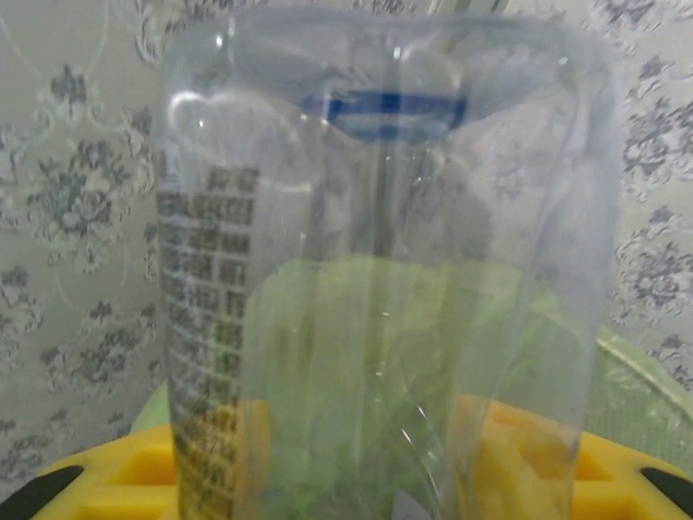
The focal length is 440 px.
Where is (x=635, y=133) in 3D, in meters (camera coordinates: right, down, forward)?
(0.173, -0.076, 0.260)

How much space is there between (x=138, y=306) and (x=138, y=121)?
12.1 cm

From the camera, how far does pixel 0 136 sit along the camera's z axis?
15.2 cm

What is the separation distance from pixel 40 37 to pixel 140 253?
0.385 ft

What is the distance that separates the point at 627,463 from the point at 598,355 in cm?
19.1

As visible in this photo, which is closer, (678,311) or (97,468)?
(97,468)

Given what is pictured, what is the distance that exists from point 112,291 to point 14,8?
144mm

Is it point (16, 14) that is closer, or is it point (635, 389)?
point (16, 14)

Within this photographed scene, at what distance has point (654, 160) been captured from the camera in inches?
10.15

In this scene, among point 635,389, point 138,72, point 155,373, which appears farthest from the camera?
point 155,373

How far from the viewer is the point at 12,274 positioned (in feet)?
0.62

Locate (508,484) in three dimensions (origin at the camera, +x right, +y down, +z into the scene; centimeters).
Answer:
(2.2, 3.1, 6.0)

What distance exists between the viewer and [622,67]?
0.824 ft

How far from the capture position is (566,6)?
0.852 feet

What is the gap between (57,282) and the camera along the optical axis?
209mm

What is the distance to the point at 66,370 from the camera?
0.25 m

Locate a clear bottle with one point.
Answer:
(380, 270)

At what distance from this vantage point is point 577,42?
0.871ft
